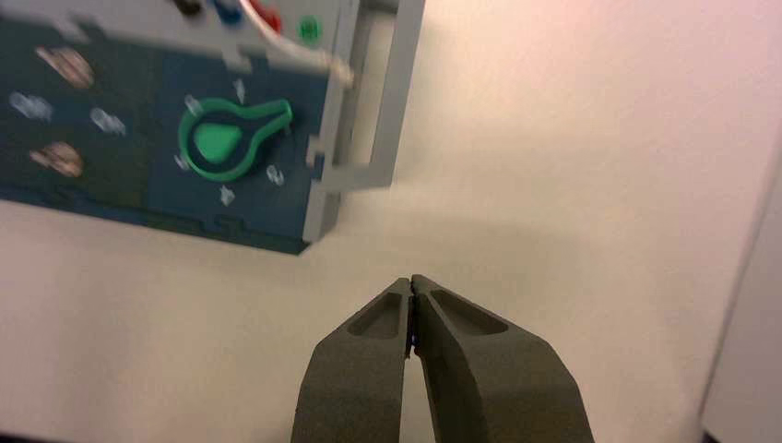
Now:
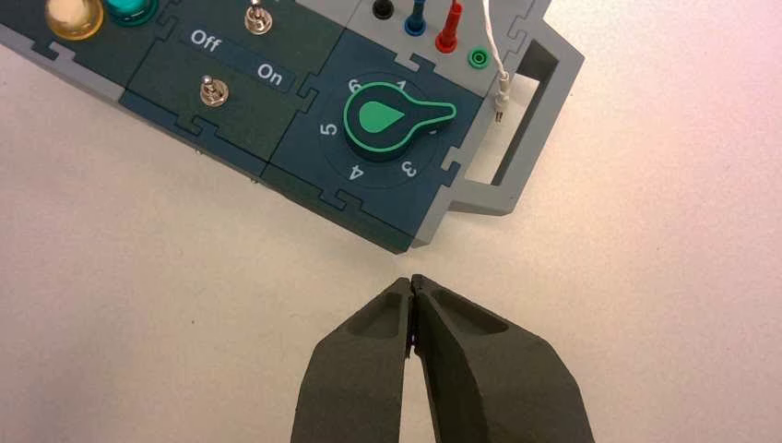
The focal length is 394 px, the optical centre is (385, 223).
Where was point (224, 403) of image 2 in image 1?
[222, 299]
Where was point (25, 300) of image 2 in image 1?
[21, 260]
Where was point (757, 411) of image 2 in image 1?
[731, 170]
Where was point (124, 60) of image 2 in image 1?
out of view
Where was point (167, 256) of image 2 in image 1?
hidden
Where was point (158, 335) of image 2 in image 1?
[144, 258]
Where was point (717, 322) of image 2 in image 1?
[682, 92]
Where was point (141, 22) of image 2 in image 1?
out of view
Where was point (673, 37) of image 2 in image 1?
out of view
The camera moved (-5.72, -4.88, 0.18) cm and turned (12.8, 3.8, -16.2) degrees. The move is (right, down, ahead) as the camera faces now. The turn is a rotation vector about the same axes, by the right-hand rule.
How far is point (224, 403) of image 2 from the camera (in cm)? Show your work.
Same point in image 1: (222, 299)
Lens distortion: small
Without the rotation = (222, 299) rotated by (-12.8, -3.8, 16.2) degrees = (151, 340)
Parallax in x = 151 − 224 = -73 px
Pixels from centre = 151 − 385 = -234 px
Depth = (focal length × move right − pixels from centre × move ahead) ÷ parallax = (394 × (-5.72) − (-234) × 0.18) ÷ (-73) = (-2253.68 − (-42.12)) ÷ (-73) = -2211.56 ÷ (-73) = 30.3 cm
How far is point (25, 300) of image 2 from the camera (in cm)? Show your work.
Same point in image 1: (21, 260)
Lens distortion: small
Without the rotation = (21, 260) rotated by (-12.8, -3.8, 16.2) degrees = (-46, 238)
Parallax in x = -46 − 25 = -71 px
Pixels from centre = -46 − 385 = -431 px
Depth = (focal length × move right − pixels from centre × move ahead) ÷ parallax = (394 × (-5.72) − (-431) × 0.18) ÷ (-71) = (-2253.68 − (-77.58)) ÷ (-71) = -2176.1 ÷ (-71) = 30.6 cm
